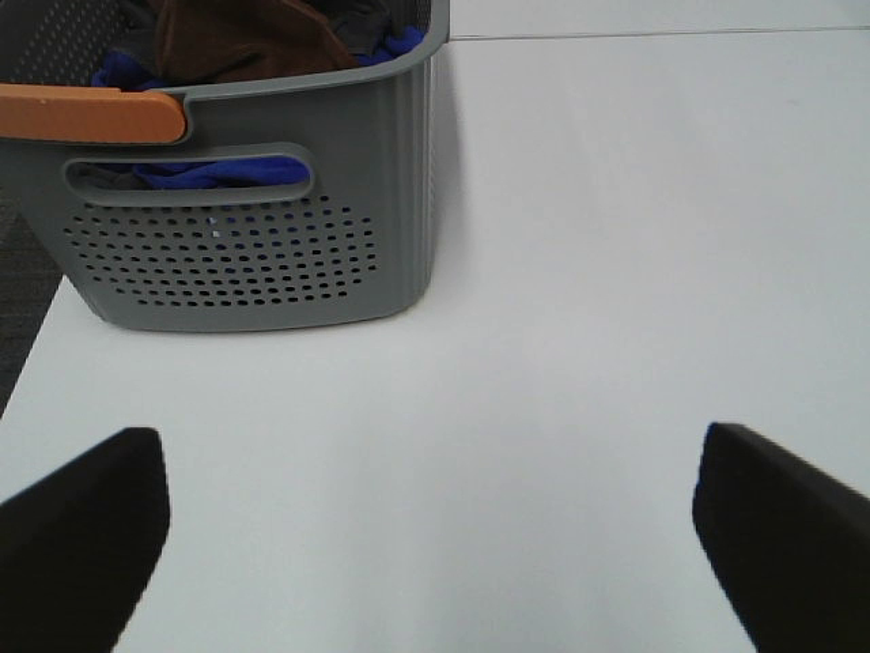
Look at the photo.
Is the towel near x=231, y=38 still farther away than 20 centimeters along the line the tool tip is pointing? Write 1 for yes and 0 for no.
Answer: 1
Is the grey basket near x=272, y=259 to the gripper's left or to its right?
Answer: Left
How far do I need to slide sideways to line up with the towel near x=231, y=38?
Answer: Left: 13.7 centimeters
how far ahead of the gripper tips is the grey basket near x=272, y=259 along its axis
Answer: 26.9 centimeters
